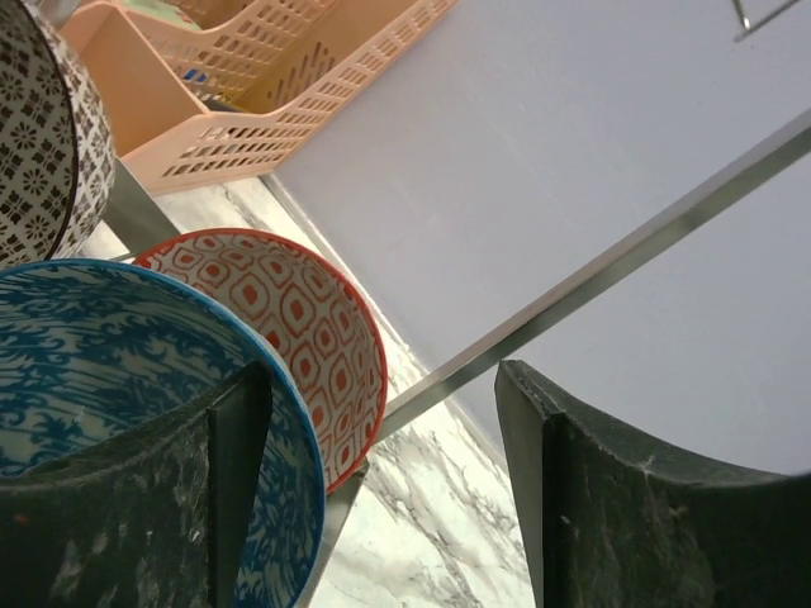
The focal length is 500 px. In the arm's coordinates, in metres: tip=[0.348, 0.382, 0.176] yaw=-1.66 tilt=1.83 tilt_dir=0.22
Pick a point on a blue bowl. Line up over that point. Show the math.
Blue bowl: at (108, 342)
Spot straight below the gripper: (92, 587)
Error right in the image ≈ -0.060 m (measured parallel to the ground, though from here the point appears right of the landing spot)
Error up in the image ≈ 0.016 m
Image right, in the arm's axes = (cos(yaw), sin(yaw)) = (cos(-1.66), sin(-1.66)) = (-0.089, -0.996)
Image up, in the arm's axes = (-sin(yaw), cos(yaw)) = (0.996, -0.089)
Move = error right × image right + error up × image up = -0.060 × (-0.089, -0.996) + 0.016 × (0.996, -0.089) = (0.021, 0.058) m
Target = tip + move = (0.348, 0.382) + (0.021, 0.058) = (0.369, 0.440) m
Length of the move = √(0.021² + 0.058²) = 0.062 m
Lined up to begin with (within 0.02 m)? 0.062 ≥ 0.02, so no
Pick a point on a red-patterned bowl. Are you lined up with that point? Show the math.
Red-patterned bowl: at (280, 285)
Spot straight below the gripper: (92, 587)
Error right in the image ≈ -0.025 m (measured parallel to the ground, though from here the point appears right of the landing spot)
Error up in the image ≈ 0.076 m
Image right, in the arm's axes = (cos(yaw), sin(yaw)) = (cos(-1.66), sin(-1.66)) = (-0.089, -0.996)
Image up, in the arm's axes = (-sin(yaw), cos(yaw)) = (0.996, -0.089)
Move = error right × image right + error up × image up = -0.025 × (-0.089, -0.996) + 0.076 × (0.996, -0.089) = (0.078, 0.018) m
Target = tip + move = (0.348, 0.382) + (0.078, 0.018) = (0.426, 0.400) m
Length of the move = √(0.078² + 0.018²) = 0.080 m
Lined up (within 0.02 m)? 0.080 ≥ 0.02, so no
